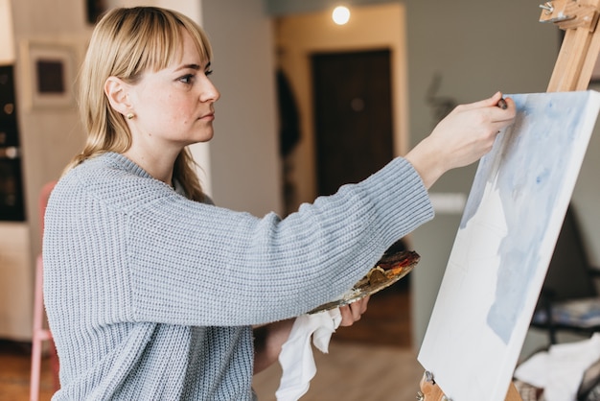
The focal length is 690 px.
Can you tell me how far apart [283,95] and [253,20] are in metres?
2.10

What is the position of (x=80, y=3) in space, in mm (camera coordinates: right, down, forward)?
(-1546, -1384, 4871)

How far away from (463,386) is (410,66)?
3.13 meters

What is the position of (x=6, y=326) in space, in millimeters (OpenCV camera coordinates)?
(-2001, 859, 4723)

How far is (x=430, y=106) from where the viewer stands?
4.15 metres

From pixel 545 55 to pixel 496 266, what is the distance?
9.29 ft

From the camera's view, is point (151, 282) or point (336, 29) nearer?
point (151, 282)

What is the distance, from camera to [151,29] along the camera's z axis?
127 centimetres

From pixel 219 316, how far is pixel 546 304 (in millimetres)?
2592

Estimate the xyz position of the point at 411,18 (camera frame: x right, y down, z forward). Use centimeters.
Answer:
(67, -108, 414)

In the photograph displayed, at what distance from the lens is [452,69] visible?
4.06 m

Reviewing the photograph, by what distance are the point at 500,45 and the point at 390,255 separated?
2.91 meters

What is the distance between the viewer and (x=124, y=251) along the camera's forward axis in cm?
113

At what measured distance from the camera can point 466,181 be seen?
4.05 meters

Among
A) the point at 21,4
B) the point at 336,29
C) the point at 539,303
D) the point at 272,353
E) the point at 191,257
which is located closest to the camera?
the point at 191,257

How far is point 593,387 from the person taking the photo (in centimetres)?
225

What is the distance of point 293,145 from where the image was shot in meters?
6.46

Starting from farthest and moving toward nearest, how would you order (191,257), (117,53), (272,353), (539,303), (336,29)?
(336,29) > (539,303) > (272,353) > (117,53) > (191,257)

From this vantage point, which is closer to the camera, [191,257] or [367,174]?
[191,257]

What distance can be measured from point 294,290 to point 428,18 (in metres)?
3.35

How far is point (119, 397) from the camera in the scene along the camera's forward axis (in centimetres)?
122

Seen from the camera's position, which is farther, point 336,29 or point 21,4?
point 336,29

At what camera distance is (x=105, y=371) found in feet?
3.95
